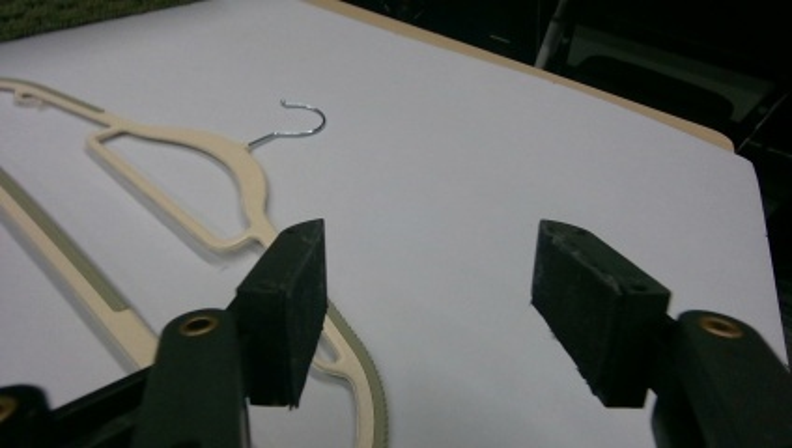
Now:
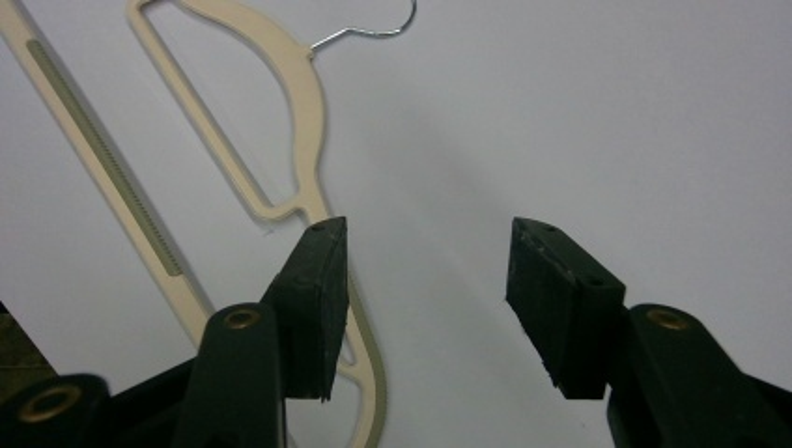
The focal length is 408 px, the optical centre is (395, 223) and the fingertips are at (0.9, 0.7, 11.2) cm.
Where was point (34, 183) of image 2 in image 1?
out of view
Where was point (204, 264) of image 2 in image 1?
[154, 300]
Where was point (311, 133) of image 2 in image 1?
[255, 191]
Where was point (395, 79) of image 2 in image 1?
[320, 156]
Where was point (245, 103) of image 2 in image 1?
[193, 182]
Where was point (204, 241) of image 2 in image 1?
[154, 280]
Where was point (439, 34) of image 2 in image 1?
[348, 131]
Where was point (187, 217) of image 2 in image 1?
[135, 264]
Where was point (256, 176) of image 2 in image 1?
[207, 225]
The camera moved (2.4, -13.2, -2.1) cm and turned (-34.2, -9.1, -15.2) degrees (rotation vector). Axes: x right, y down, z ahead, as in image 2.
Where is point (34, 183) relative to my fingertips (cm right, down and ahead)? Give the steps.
Match in image 1: out of view, so can't triangulate
Estimated depth ~ 21.0 cm
Right of the camera ~ -18.8 cm
Down from the camera ~ -2.1 cm
Offset = (right, down, depth) - fingertips = (-18.8, -2.1, 21.0) - (0.9, 0.7, 11.2) = (-19.7, -2.8, 9.8) cm
Between the fingers? no
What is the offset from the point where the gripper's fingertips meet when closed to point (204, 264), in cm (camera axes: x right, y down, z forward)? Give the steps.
Match in image 1: (154, 300)
Lens distortion: small
Without the rotation = (154, 300) rotated by (34.2, 9.1, 15.2) degrees = (235, -11)
Shift in y = -11 - 264 = -275 px
Pixels from centre = -11 - 223 = -234 px
Depth = (focal length * move down - pixels from centre * move ahead) / shift = (408 * (-13.2) - (-234) * (-2.1)) / (-275) = (-5385.6 - 491.4) / (-275) = -5877 / (-275) = 21.4 cm
Right of the camera = (x - centre x) * depth / focal length = (204 - 395) * 21.4 / 408 = -10.0 cm
Down from the camera = (y - centre y) * depth / focal length = (264 - 223) * 21.4 / 408 = 2.2 cm
Offset = (right, down, depth) - fingertips = (-10.0, 2.2, 21.4) - (0.9, 0.7, 11.2) = (-10.9, 1.5, 10.2) cm
Between the fingers? no
